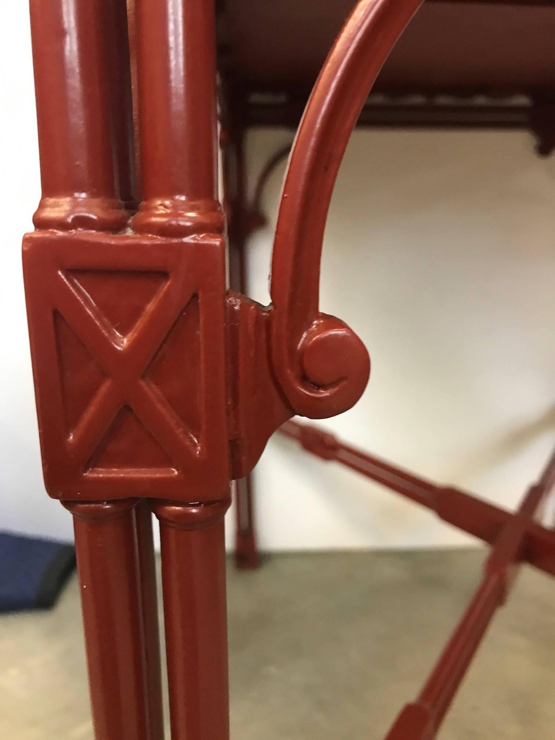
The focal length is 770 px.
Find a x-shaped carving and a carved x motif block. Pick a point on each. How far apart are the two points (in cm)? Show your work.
X-shaped carving: pixel (124, 370), depth ≈ 18.9 cm
Carved x motif block: pixel (128, 363), depth ≈ 18.9 cm
Gap in the image plane ≈ 0.2 cm
Depth gap = 18.9 - 18.9 = 0.0 cm
Straight-line distance = sqrt(gap in the image plane^2 + depth gap^2) = sqrt(0.2^2 + 0.0^2) = 0.2 cm
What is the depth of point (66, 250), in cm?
18.4
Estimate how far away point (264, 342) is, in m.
0.197
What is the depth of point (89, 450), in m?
0.193
